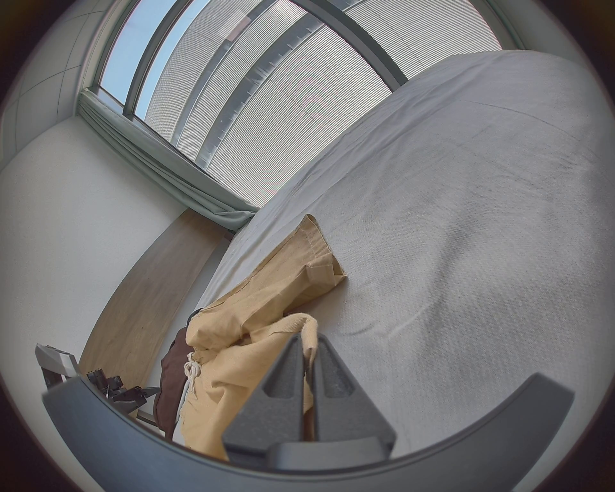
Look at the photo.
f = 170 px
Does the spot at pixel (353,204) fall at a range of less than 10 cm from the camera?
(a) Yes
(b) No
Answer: b
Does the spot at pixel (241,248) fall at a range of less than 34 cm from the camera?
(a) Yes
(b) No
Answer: b
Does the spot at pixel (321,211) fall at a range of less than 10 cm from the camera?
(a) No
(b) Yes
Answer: a
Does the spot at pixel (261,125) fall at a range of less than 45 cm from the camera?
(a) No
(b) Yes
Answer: a
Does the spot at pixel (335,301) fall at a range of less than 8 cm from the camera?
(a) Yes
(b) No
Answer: b
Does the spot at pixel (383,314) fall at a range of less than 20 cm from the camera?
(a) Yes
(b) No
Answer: a
